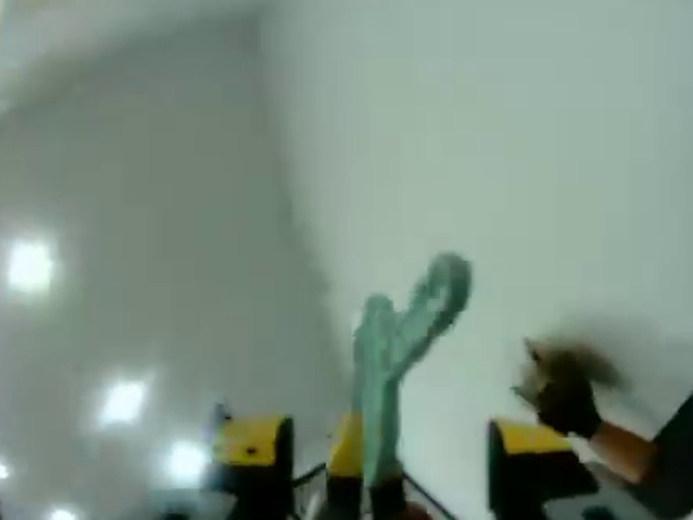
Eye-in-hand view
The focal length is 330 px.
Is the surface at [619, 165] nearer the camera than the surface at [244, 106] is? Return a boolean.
True

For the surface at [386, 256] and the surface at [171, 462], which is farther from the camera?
surface at [171, 462]

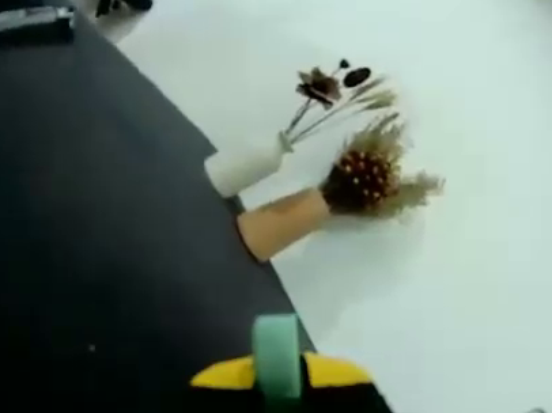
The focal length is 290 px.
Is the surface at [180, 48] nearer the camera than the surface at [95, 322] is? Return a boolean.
False

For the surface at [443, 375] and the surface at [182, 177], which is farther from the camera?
surface at [443, 375]

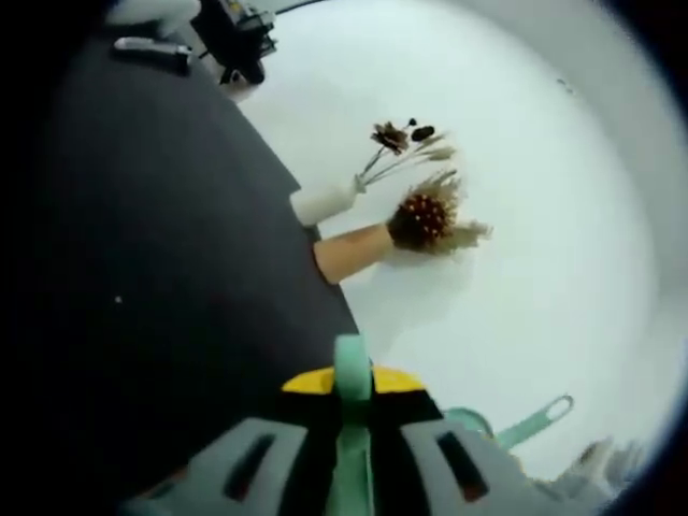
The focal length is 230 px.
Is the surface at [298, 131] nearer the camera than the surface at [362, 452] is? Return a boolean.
False

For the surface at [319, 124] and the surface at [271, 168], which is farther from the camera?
surface at [319, 124]

